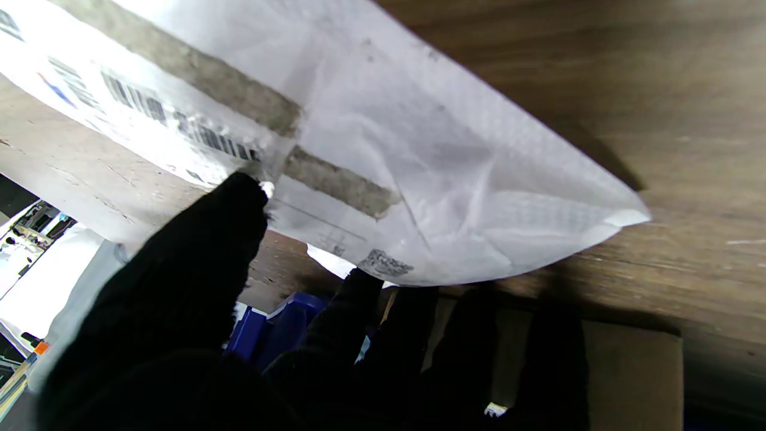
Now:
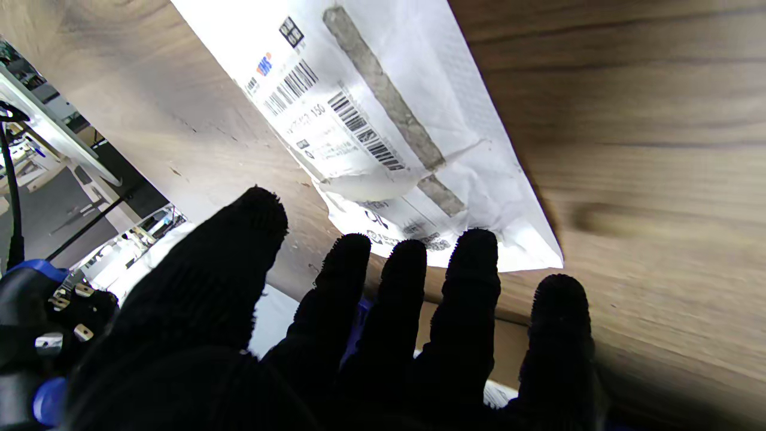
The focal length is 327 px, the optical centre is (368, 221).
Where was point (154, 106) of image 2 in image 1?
out of view
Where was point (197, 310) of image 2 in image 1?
on the gripper
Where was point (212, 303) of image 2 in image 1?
on the gripper
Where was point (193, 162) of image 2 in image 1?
out of view
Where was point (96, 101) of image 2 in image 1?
out of view
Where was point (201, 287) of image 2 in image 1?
on the gripper
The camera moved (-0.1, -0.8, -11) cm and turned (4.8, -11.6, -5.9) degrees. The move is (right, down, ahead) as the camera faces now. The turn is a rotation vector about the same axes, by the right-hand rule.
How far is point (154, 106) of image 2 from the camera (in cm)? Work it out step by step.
Match in image 1: out of view, so can't triangulate
Depth ≈ 34.6 cm
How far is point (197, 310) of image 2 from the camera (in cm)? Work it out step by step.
Match in image 1: it moves with the camera, so can't triangulate
Depth ≈ 6.2 cm
